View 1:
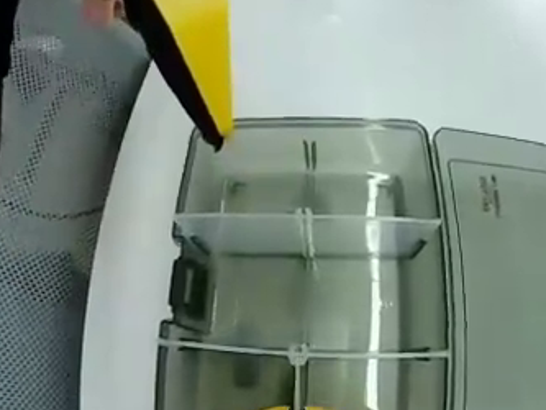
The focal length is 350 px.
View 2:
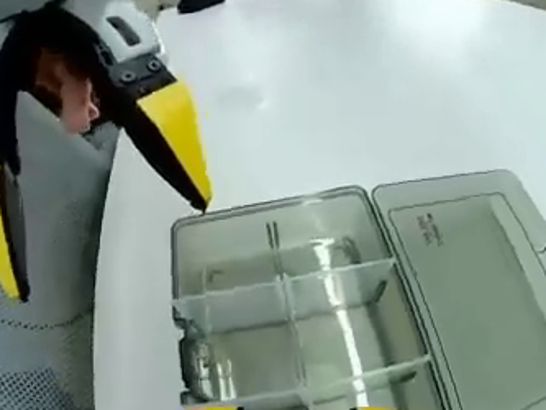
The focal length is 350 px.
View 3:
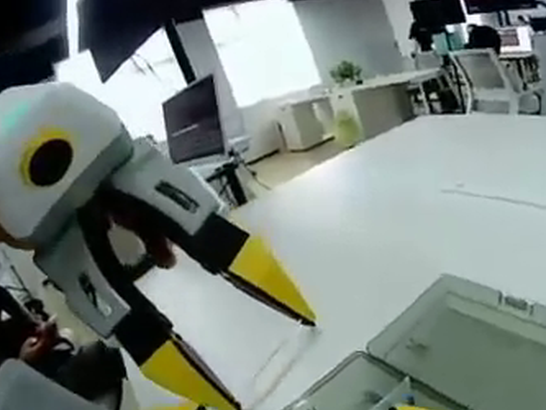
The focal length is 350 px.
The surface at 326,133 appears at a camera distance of 503 cm.
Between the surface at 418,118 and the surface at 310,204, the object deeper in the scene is the surface at 418,118.
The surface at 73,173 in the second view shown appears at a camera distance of 28 cm.
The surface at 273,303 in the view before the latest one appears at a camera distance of 18 cm.
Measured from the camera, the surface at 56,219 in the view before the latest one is 25 cm away.
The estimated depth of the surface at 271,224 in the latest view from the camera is 70 cm.
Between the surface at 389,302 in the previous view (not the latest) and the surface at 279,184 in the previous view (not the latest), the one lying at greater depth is the surface at 279,184 in the previous view (not the latest).
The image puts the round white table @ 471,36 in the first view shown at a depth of 25 cm.
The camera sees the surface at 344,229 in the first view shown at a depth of 15 cm.
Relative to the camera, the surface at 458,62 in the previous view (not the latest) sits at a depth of 39 cm.
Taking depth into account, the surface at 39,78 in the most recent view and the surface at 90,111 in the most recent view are 472 cm apart.
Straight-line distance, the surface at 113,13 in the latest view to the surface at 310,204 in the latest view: 78 cm.
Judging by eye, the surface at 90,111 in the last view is 13 cm from the camera.
